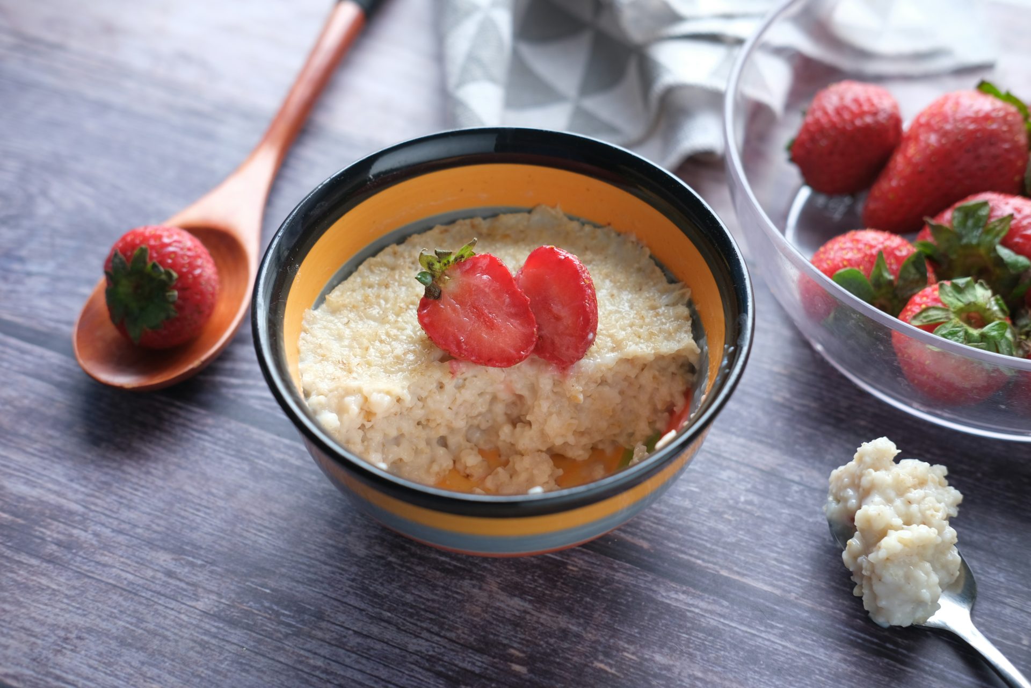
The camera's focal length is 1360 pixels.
Is the spot at (527, 49) further away from the camera than the strawberry half at (476, 307)?
[A] Yes
[B] No
=> [A] Yes
Depth to the orange and black bowl at (496, 190), please.
[A] 29in
[B] 16in
[C] 54in
=> [B] 16in
Distance between the orange and black bowl at (496, 190) and the strawberry half at (476, 307) please
[A] 1in
[B] 2in
=> [B] 2in
